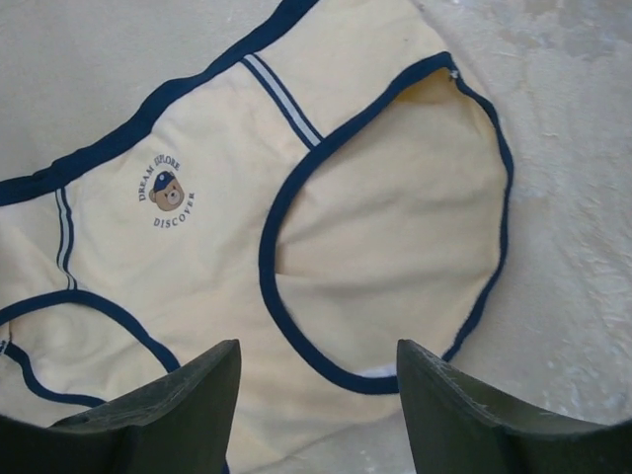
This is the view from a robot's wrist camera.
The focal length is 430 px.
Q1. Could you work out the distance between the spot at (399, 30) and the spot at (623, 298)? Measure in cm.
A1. 15.8

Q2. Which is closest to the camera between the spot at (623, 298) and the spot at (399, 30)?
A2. spot at (623, 298)

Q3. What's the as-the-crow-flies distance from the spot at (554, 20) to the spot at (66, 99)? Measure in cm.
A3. 26.8

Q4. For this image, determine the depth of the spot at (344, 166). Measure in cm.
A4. 21.3

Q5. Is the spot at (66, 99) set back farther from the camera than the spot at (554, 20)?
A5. yes

